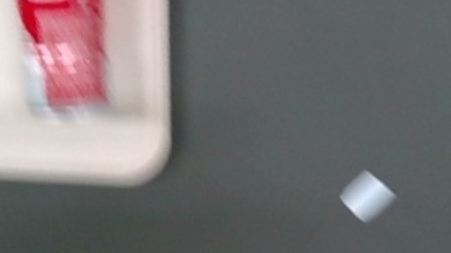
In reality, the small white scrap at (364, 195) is 3cm wide.
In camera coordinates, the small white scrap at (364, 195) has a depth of 44cm.
